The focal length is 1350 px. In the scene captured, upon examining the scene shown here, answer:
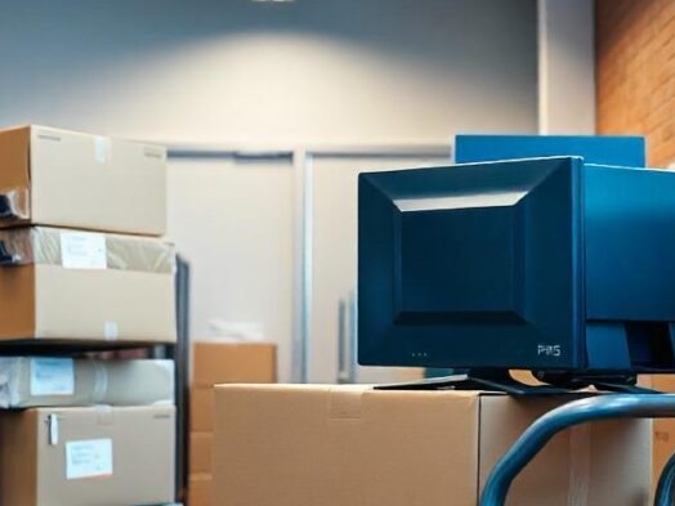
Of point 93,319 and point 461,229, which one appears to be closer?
point 461,229

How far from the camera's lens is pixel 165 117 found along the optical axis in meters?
7.21

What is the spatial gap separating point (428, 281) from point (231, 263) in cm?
528

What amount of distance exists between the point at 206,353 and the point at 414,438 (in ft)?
16.2

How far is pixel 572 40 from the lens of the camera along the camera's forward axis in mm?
6527

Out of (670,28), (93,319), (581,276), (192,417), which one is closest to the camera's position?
(581,276)

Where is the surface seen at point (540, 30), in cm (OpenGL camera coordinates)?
(100, 110, -666)

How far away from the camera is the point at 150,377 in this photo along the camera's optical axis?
3.61 meters

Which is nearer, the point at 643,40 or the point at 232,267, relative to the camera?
the point at 643,40

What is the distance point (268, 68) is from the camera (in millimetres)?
7237

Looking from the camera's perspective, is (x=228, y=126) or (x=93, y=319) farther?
(x=228, y=126)

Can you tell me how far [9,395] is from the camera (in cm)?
326

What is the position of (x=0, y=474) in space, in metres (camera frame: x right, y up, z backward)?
(-0.83, -0.55, -3.34)

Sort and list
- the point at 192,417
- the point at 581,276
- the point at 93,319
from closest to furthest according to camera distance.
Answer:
the point at 581,276
the point at 93,319
the point at 192,417

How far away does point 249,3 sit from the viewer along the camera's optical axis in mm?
7263

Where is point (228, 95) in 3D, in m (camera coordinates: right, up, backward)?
(-0.58, 0.84, -7.22)

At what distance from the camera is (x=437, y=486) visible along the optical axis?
6.04 ft

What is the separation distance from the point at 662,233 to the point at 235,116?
5.41 metres

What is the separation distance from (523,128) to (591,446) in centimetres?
524

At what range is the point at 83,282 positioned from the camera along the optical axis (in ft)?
10.9

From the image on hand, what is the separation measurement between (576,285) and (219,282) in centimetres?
545

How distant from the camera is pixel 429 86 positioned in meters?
7.19

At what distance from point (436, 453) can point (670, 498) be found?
0.49 m
